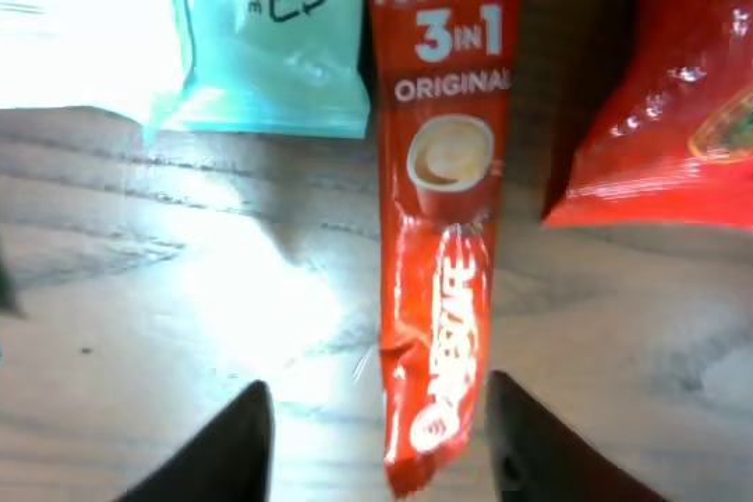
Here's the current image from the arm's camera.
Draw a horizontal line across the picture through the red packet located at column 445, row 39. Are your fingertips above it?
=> No
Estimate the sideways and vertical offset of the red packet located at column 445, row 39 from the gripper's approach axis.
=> Right: 14 millimeters, up: 72 millimeters
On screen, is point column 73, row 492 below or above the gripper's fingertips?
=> Below
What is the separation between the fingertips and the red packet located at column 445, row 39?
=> About 75 millimeters
